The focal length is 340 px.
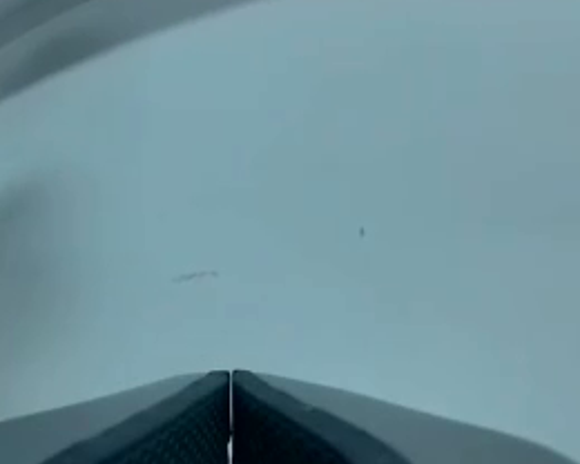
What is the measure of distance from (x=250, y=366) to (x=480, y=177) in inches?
11.78

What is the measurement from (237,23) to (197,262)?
26.2cm

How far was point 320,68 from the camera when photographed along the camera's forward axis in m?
0.330

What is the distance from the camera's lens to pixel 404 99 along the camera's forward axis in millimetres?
330

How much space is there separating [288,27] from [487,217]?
0.935 feet

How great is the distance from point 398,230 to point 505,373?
0.647 ft

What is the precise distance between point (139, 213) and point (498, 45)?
0.439 m

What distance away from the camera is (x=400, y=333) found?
1.073 ft

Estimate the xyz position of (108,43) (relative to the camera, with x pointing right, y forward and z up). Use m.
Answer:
(-0.209, 0.328, 0.223)

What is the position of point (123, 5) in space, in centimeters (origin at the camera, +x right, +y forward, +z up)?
(-19.4, 32.8, 27.6)

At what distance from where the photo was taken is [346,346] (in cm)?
32.7

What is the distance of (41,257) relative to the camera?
1.064ft

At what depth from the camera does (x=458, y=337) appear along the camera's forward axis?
1.075ft

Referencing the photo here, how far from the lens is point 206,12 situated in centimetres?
33.0

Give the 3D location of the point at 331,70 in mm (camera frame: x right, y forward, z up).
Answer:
(46, 330, 165)

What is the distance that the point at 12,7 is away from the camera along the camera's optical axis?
319 millimetres

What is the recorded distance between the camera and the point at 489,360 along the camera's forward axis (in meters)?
0.328

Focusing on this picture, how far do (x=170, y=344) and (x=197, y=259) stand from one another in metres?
0.093
